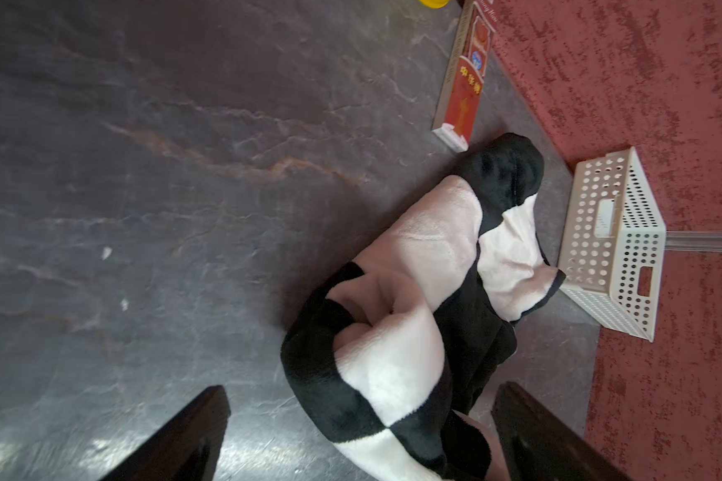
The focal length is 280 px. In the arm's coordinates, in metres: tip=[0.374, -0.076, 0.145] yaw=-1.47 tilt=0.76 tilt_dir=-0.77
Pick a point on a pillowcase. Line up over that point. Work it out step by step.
Pillowcase: at (397, 358)
Where the gripper would land: (253, 312)
Gap right in the image ≈ 0.060 m
Gap up in the image ≈ -0.018 m
Image right, in the arm's axes = (cos(yaw), sin(yaw)) = (cos(-1.47), sin(-1.47)) = (0.101, -0.995)
Image up, in the arm's axes = (-sin(yaw), cos(yaw)) = (0.995, 0.101)
Move = gap right · image right + gap up · image up = 0.060 · (0.101, -0.995) + (-0.018) · (0.995, 0.101) = (-0.012, -0.062) m
Goal = tip + move = (0.374, -0.076) + (-0.012, -0.062) = (0.362, -0.138) m
Distance to move = √((-0.012)² + (-0.062)²) = 0.063 m
Lined up already (within 0.02 m)? 0.063 ≥ 0.02, so no
